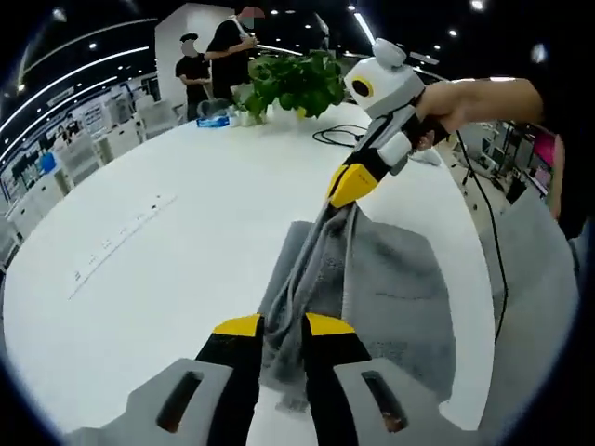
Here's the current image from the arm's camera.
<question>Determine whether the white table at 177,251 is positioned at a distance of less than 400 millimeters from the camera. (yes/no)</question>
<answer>Yes.</answer>
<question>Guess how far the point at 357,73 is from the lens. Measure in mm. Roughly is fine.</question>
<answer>156 millimeters.</answer>
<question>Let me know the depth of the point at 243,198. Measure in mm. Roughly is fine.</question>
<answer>316 millimeters.</answer>
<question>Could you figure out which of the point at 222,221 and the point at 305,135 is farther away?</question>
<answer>The point at 305,135.</answer>
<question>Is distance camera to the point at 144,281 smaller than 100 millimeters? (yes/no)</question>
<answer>No.</answer>
